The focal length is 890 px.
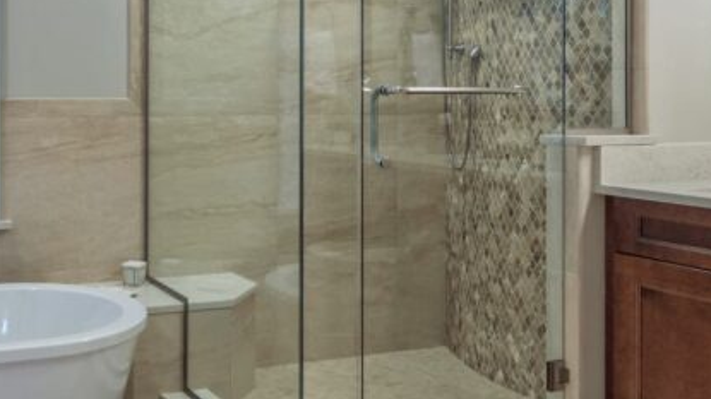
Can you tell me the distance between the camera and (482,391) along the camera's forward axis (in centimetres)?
309

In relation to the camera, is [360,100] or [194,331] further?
[194,331]

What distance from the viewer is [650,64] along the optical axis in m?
2.98

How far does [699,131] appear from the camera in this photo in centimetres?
312

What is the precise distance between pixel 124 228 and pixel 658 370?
1824 millimetres

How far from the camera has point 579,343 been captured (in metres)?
3.03

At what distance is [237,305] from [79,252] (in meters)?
0.73

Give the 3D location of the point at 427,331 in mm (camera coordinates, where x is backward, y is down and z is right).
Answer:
(-3018, 409, 205)

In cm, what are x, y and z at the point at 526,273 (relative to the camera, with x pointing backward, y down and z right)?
(-308, 22, 52)

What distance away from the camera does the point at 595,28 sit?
3.03 meters

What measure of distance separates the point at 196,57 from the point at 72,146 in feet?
1.93

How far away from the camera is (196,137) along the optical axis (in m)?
3.13

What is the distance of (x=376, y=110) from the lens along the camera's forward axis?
271cm

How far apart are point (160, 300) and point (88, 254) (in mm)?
398

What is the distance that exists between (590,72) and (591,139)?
27 centimetres

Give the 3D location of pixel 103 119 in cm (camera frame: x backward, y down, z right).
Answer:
(-328, -30, -95)

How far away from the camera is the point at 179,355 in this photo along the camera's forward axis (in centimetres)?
320

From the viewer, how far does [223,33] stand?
118 inches

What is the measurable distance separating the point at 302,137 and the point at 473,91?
0.64 meters

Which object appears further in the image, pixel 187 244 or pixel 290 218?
pixel 187 244
